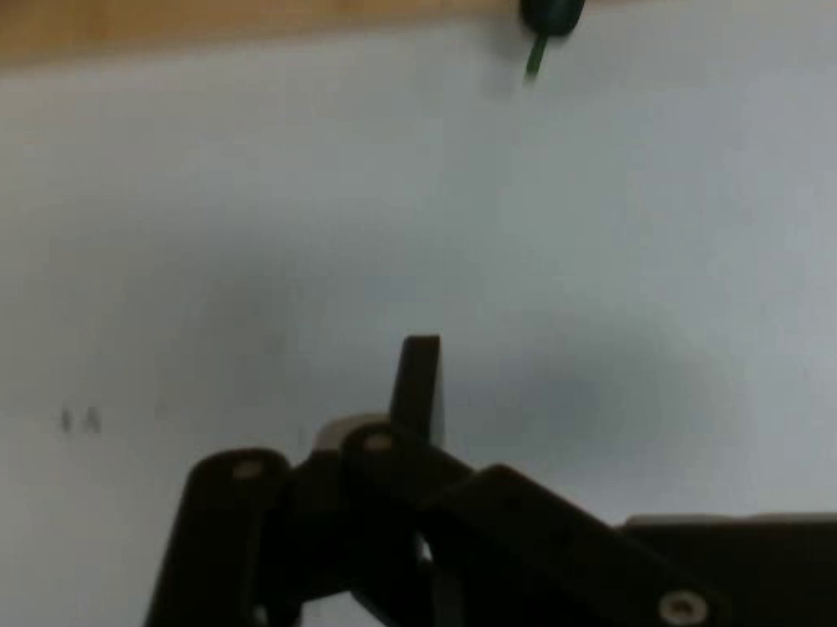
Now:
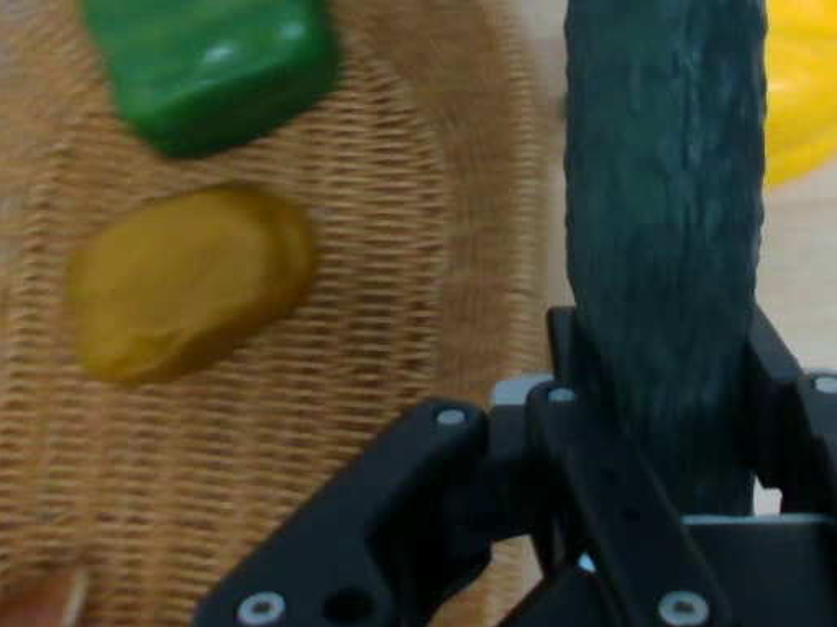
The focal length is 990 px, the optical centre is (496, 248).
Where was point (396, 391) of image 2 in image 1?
out of view
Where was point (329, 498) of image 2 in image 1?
on the gripper
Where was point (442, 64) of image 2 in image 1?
out of view
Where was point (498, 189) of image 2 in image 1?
out of view
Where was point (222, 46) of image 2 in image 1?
out of view
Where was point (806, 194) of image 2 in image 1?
out of view
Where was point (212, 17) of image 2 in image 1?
out of view
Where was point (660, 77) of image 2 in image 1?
out of view
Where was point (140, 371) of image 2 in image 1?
out of view
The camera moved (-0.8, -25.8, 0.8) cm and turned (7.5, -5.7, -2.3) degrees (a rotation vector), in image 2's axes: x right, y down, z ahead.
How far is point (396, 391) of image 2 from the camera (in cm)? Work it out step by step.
Match in image 1: out of view, so can't triangulate
Depth by eye ~ 36.4 cm
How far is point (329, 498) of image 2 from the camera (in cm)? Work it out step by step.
Match in image 1: it moves with the camera, so can't triangulate
Depth by eye ~ 12.2 cm
